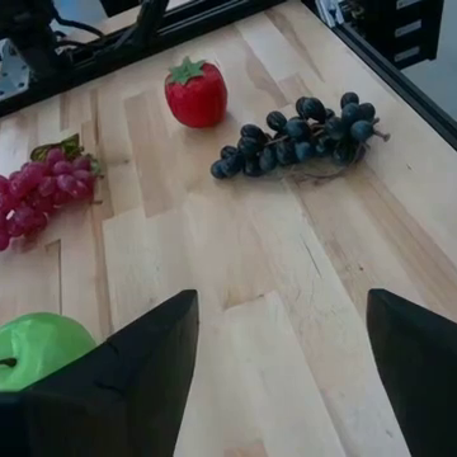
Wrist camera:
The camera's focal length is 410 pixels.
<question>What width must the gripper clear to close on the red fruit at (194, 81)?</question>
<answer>Close to 61 millimeters.</answer>
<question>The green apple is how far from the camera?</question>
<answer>Roughly 252 millimeters.</answer>
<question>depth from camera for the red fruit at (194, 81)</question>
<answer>Depth: 404 millimeters.</answer>
